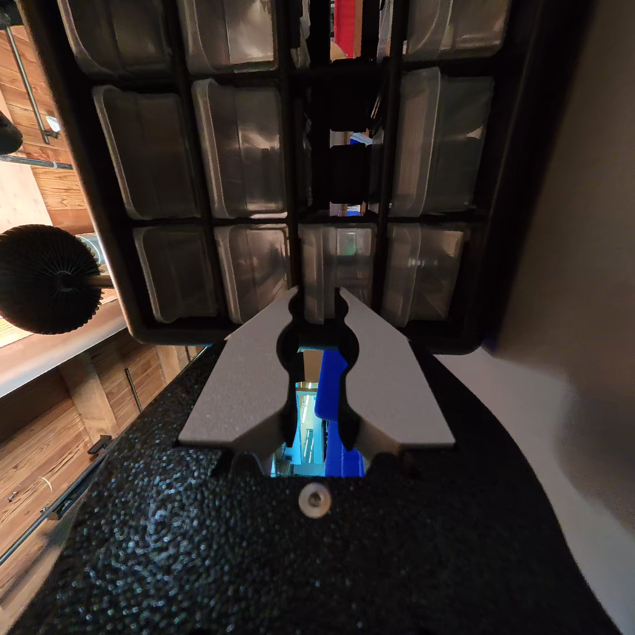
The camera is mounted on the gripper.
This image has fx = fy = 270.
(1) The black cabinet @ column 317, row 336 — depth? [centimetres]
Solution: 15cm
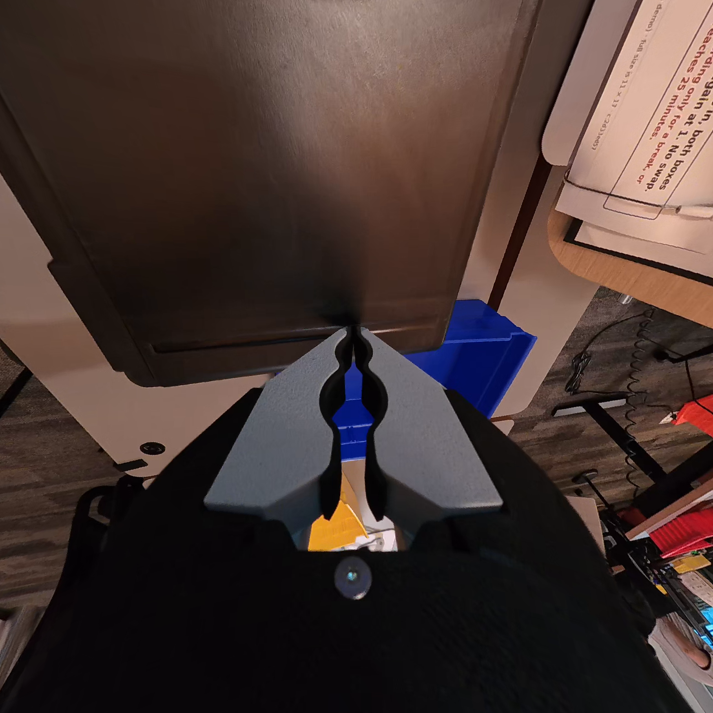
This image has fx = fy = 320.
(2) The blue bin @ column 477, row 360 — depth? [centimetres]
Solution: 45cm
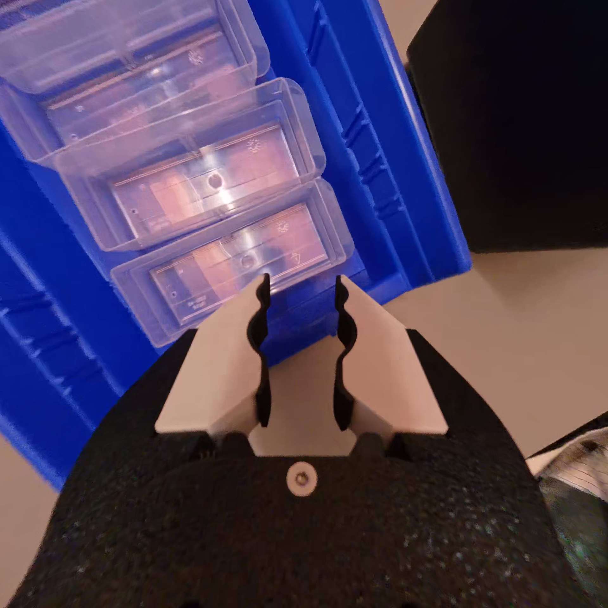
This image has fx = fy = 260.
(3) The spot at column 470, row 303 — depth? [centimetres]
Solution: 24cm
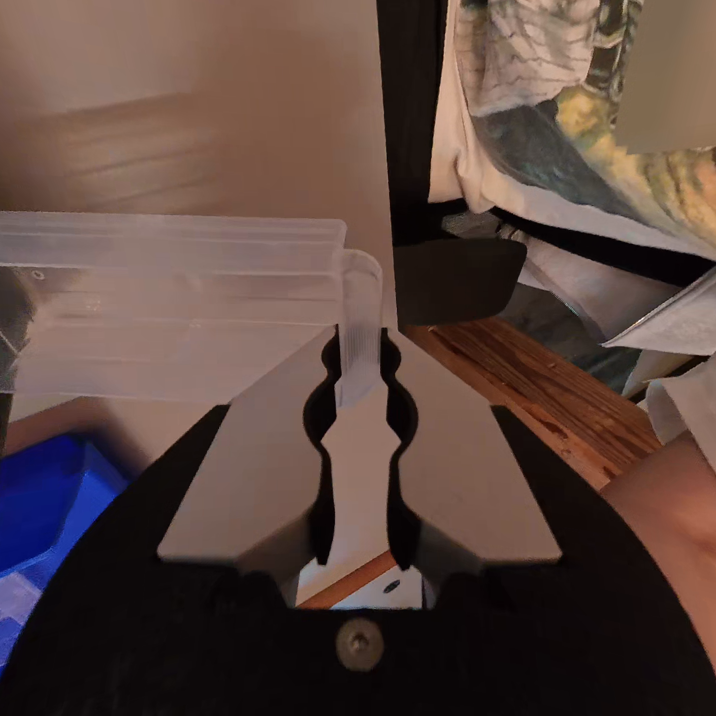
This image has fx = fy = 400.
(4) The spot at column 174, row 14 — depth? [centimetres]
Solution: 19cm
